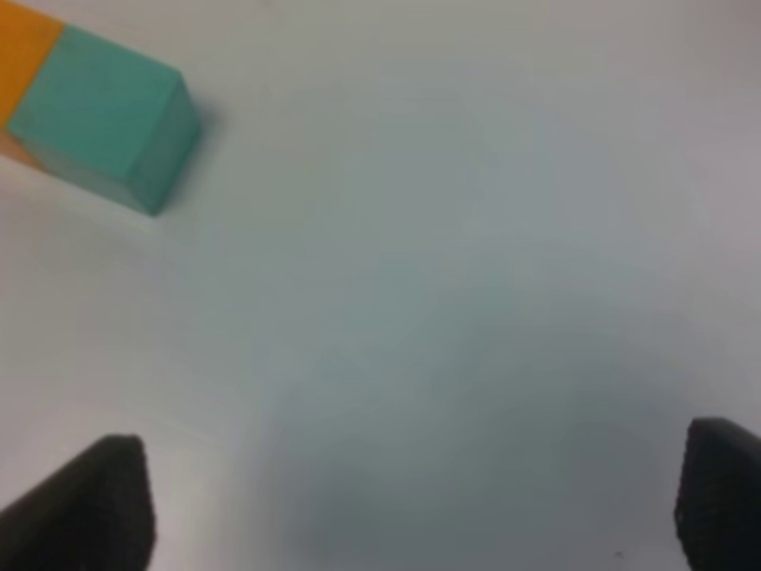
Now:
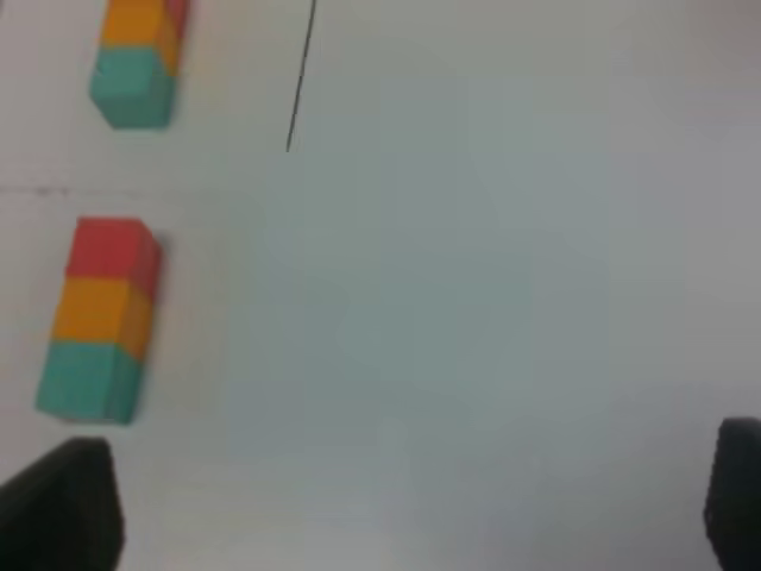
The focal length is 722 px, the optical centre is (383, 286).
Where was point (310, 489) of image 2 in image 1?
[280, 549]
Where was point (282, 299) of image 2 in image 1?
[315, 208]
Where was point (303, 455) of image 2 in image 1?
[283, 485]
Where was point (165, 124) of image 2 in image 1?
out of view
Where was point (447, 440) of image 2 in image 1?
[526, 529]
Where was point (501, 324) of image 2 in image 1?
[658, 358]
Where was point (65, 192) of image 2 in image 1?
out of view
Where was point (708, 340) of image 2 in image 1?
out of view
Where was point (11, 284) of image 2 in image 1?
out of view
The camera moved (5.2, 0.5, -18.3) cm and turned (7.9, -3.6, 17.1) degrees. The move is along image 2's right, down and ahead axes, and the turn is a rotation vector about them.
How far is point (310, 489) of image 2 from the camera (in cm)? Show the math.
In image 1: (280, 549)
Lens distortion: small
With the camera's turn undone = (280, 549) rotated by (-7.9, 3.6, -17.1) degrees = (422, 679)
Shift in y = 679 - 489 = 190 px
Pixels from centre = 679 - 286 = 393 px
Depth = (focal length * move down - pixels from centre * move ahead) / shift = (722 * 0.5 - 393 * (-18.3)) / 190 = (361 - (-7191.9)) / 190 = 7552.9 / 190 = 39.8 cm
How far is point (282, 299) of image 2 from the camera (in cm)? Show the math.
In image 1: (315, 208)
Lens distortion: small
With the camera's turn undone = (315, 208) rotated by (-7.9, 3.6, -17.1) degrees = (355, 323)
Shift in x = 355 - 282 = 73 px
Pixels from centre = 355 - 383 = -28 px
Depth = (focal length * move right - pixels from centre * move ahead) / shift = (722 * 5.2 - (-28) * (-18.3)) / 73 = (3754.4 - 512.4) / 73 = 3242 / 73 = 44.4 cm
